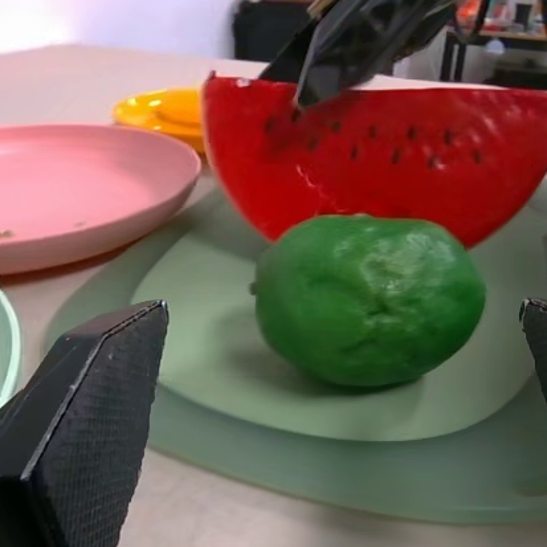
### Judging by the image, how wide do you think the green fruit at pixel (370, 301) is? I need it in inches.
roughly 2.8 inches

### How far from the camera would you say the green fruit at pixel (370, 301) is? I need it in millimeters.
Maybe 142 millimeters.

